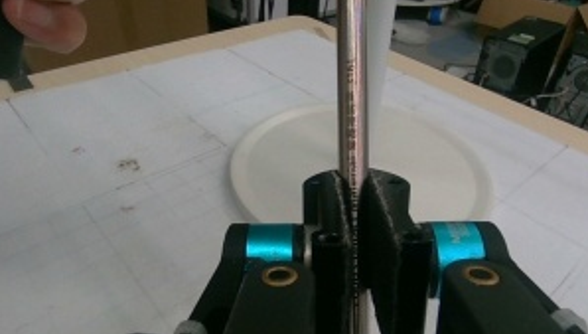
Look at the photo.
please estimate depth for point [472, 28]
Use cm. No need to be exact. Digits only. 276
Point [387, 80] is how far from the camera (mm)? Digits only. 507
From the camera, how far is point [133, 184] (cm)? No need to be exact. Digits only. 34
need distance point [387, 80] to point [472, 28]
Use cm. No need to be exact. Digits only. 261
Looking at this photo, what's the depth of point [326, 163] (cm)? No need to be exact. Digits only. 35
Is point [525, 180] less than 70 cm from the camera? Yep
